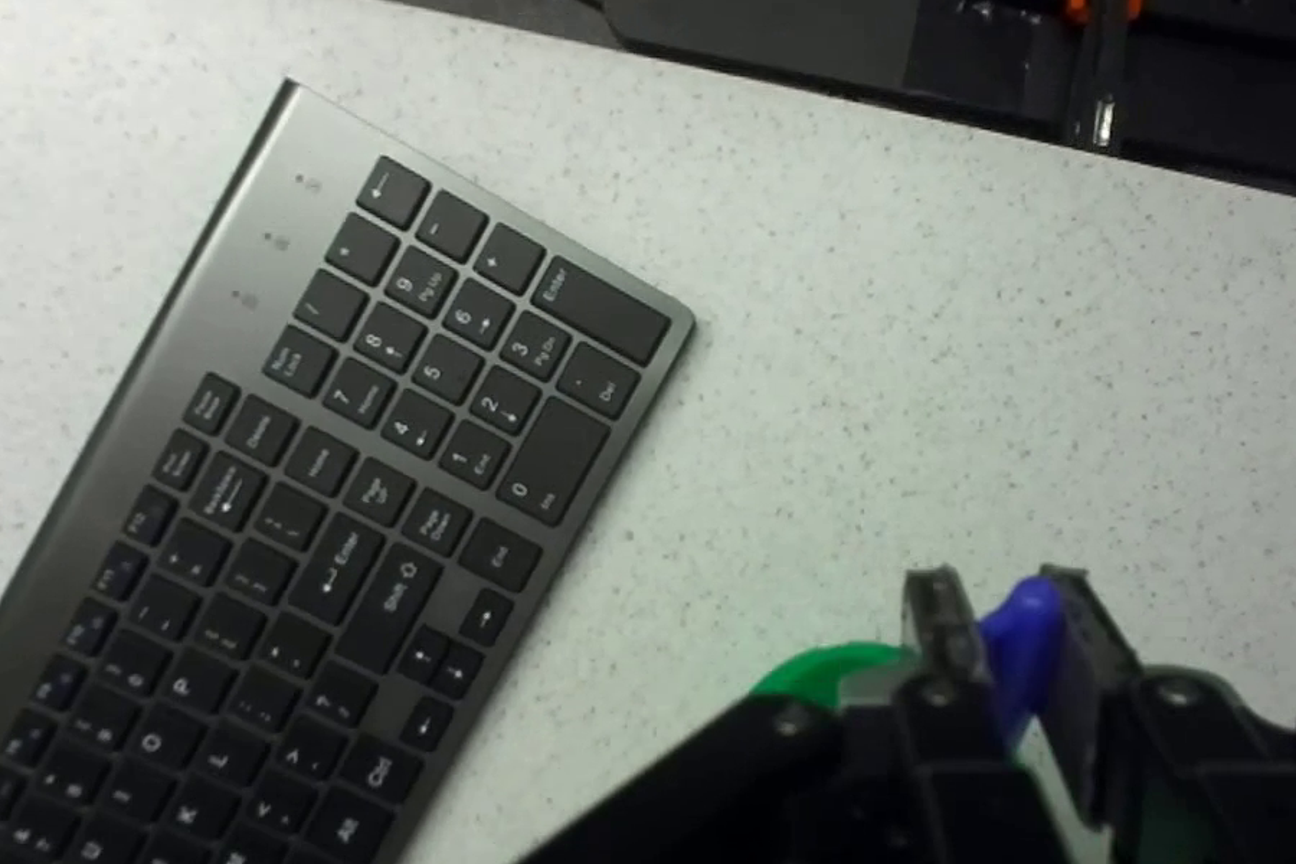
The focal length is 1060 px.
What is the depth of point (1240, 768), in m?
0.10
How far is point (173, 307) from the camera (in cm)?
31.0
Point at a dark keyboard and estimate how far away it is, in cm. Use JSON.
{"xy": [306, 598], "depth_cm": 31.8}
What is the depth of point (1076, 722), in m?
0.14
